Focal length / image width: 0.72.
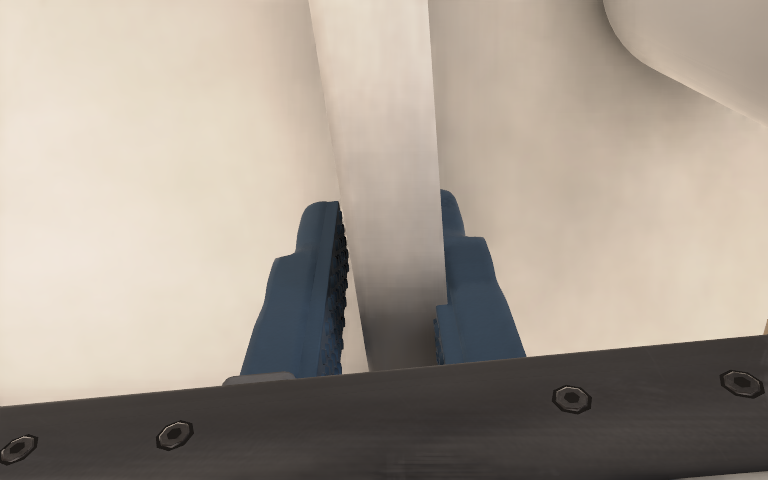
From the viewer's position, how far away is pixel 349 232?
105 millimetres

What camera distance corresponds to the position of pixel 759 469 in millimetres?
60

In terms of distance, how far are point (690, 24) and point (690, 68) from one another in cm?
1.7

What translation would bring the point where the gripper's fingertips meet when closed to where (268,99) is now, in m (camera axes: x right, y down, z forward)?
(-0.046, -0.052, 0.059)

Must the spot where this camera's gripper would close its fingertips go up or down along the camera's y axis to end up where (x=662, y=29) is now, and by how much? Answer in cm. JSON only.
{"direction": "up", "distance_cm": 5.9}

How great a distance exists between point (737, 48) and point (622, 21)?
74mm

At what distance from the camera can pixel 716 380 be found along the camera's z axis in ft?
0.227

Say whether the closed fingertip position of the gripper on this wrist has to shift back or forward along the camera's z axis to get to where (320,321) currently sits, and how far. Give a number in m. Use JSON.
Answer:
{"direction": "back", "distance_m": 0.053}

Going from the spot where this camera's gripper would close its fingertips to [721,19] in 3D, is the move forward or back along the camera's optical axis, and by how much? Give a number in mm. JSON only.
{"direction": "back", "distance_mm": 30}

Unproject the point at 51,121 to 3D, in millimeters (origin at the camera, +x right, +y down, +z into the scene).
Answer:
(-135, -48, 226)

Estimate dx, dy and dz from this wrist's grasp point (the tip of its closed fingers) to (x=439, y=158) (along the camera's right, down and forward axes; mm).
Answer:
(25, -32, 80)

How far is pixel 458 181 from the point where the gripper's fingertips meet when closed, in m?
0.095

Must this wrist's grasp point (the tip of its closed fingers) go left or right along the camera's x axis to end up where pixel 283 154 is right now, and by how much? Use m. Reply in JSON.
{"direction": "left", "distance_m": 0.042}

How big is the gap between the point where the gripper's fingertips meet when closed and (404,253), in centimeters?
5.9

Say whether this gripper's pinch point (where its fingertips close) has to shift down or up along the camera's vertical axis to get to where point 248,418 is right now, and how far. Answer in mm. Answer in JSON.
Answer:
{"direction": "down", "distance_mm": 27}

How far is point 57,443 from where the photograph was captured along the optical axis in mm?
72

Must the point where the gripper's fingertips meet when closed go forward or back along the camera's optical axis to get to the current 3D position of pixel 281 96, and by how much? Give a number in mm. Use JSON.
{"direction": "forward", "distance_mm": 58}

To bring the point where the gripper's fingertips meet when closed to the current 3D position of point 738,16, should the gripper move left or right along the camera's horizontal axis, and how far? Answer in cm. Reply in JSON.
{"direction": "right", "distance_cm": 8.1}

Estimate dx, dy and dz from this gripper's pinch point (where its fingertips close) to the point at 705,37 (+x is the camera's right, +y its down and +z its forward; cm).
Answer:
(8.3, -4.8, -2.0)
